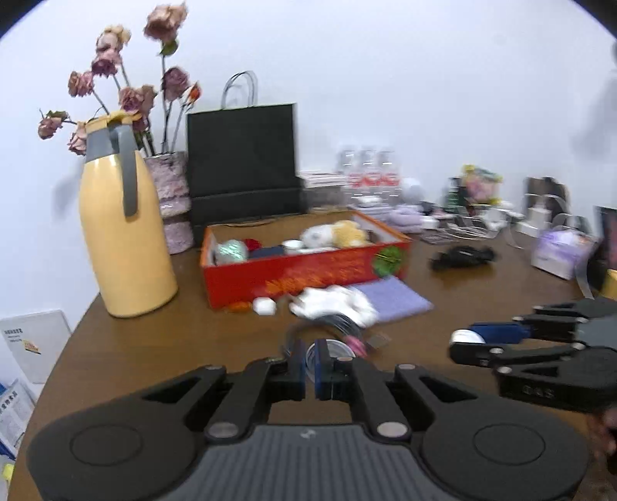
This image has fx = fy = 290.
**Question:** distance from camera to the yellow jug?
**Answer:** 336mm from the camera.

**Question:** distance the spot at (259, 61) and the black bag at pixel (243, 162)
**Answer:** approx 296mm

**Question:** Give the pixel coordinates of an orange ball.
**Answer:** I'd need a view that shows the orange ball, and this one doesn't.

